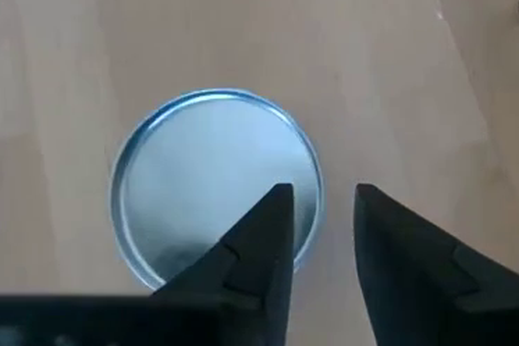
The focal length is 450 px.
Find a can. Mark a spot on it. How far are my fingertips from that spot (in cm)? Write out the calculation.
Where the fingertips would meet: pixel (324, 211), depth ~ 10.9 cm
Can: pixel (219, 145), depth ~ 14.4 cm
Forward = object depth - fingertip depth = 14.4 - 10.9 = 3.5 cm
Right of the fingertips ~ -3.0 cm
Down from the fingertips ~ -1.5 cm
Straight-line distance = sqrt(forward**2 + right**2 + down**2) = sqrt(3.5**2 + (-3.0)**2 + (-1.5)**2) = 4.8 cm
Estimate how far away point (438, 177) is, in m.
0.23
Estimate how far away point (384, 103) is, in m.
0.24
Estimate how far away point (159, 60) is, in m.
0.26
